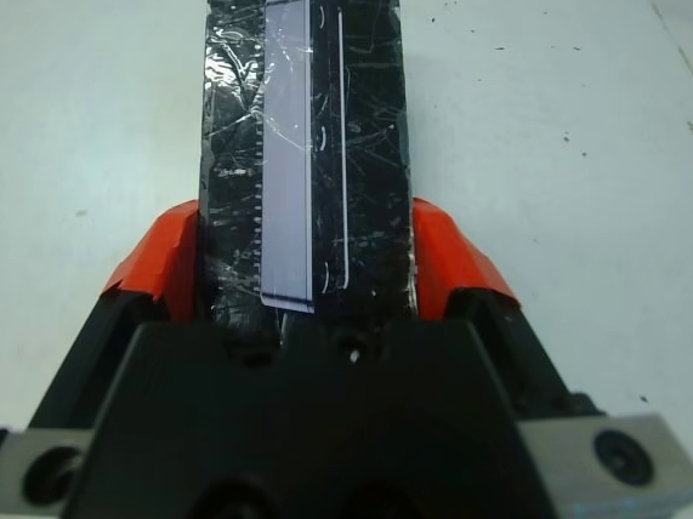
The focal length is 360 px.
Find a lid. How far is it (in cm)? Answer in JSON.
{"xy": [305, 143], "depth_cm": 10.5}
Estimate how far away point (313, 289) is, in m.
0.097
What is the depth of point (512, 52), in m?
0.161
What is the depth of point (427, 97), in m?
0.147
